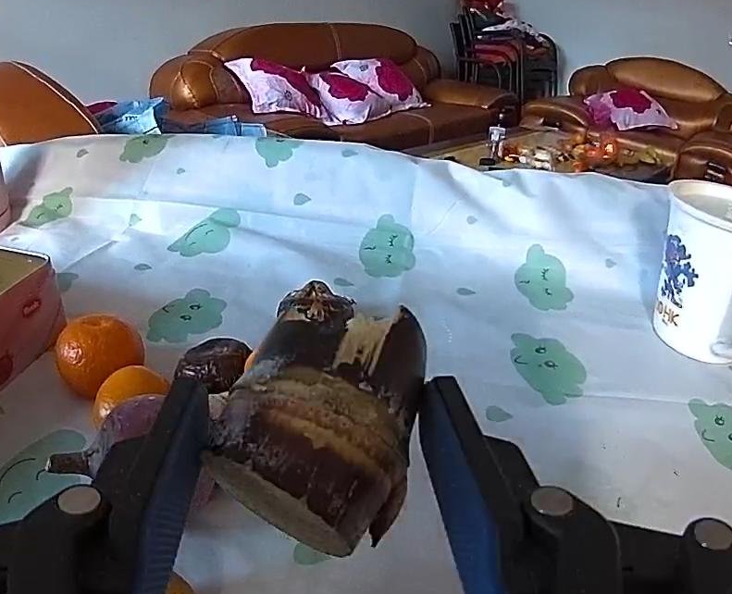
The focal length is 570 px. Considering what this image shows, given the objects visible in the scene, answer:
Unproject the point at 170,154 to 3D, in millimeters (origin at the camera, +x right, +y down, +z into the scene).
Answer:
(-181, -131, 495)

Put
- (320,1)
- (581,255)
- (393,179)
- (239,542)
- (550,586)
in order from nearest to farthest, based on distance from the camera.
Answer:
(550,586)
(239,542)
(581,255)
(393,179)
(320,1)

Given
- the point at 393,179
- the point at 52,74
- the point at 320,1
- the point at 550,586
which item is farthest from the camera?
the point at 320,1

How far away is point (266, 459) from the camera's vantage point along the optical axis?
0.316 ft

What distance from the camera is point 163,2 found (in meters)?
2.500

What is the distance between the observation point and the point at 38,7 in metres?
2.031

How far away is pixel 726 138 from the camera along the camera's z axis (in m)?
2.883

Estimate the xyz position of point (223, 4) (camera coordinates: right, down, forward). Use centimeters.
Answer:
(-76.6, -160.9, 276.3)

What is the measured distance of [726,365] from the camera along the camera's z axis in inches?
12.59

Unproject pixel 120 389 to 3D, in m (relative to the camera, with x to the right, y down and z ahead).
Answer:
(-0.107, 0.043, 0.232)

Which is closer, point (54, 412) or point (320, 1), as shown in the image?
point (54, 412)

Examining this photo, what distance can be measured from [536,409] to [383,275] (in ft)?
0.551

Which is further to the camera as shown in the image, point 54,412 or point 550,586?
point 54,412

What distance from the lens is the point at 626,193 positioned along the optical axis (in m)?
0.437

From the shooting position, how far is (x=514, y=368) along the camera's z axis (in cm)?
31.3

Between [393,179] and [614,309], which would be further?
[393,179]

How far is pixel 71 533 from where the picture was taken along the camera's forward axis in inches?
2.69

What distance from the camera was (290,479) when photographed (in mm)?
95

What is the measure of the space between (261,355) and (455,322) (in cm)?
25.2

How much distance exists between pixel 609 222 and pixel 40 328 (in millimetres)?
413

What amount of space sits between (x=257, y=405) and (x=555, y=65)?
14.727ft

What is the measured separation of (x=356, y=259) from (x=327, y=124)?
7.345 ft

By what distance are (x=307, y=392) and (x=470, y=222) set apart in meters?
0.357
